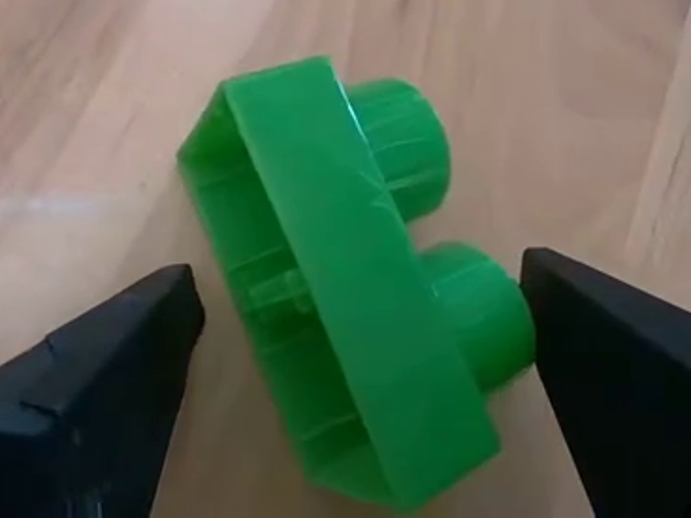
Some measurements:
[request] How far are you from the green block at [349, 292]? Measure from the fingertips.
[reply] 3.5 cm
